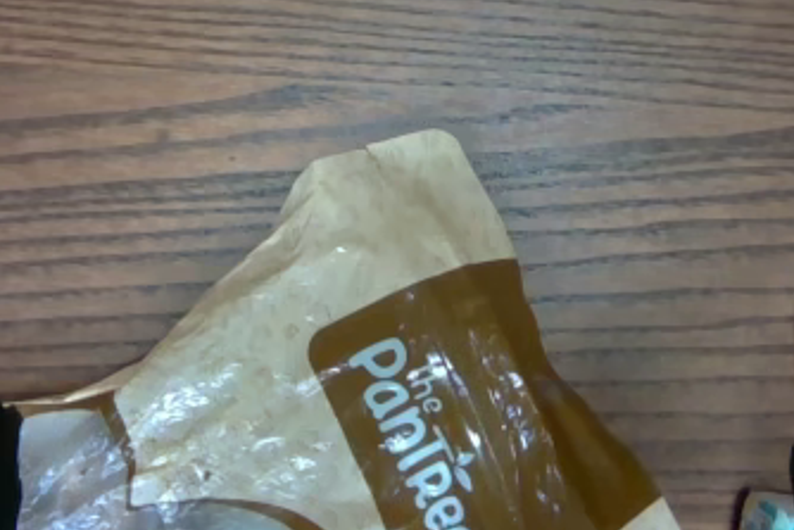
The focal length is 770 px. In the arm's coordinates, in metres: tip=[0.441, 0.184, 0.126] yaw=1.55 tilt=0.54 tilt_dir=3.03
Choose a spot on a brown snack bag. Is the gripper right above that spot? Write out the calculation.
Brown snack bag: at (355, 443)
Where the gripper would land: (405, 345)
Gap right in the picture: about -0.011 m
Gap up in the picture: about -0.022 m
Picture right, in the arm's axes = (cos(yaw), sin(yaw)) = (cos(1.55), sin(1.55)) = (0.021, 1.000)
Picture up, in the arm's axes = (-sin(yaw), cos(yaw)) = (-1.000, 0.021)
Move = gap right * picture right + gap up * picture up = -0.011 * (0.021, 1.000) + (-0.022) * (-1.000, 0.021) = (0.022, -0.011) m
New position = tip + move = (0.441, 0.184) + (0.022, -0.011) = (0.463, 0.173) m
Length of the move = sqrt(0.022^2 + (-0.011)^2) = 0.025 m
Lined up (within 0.02 m)? 0.025 >= 0.02, so no
